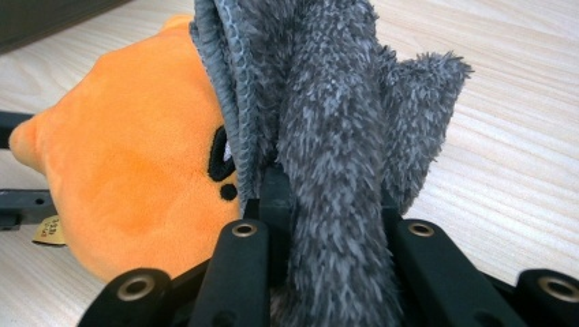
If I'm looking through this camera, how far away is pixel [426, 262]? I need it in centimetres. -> Approximately 6.1 cm.
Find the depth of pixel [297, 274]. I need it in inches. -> Approximately 2.7 in.
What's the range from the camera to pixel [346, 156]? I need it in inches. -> Approximately 2.9 in.
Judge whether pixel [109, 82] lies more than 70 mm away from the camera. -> Yep.
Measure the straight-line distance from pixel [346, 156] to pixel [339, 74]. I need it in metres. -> Approximately 0.025 m.
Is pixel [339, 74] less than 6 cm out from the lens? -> Nope.
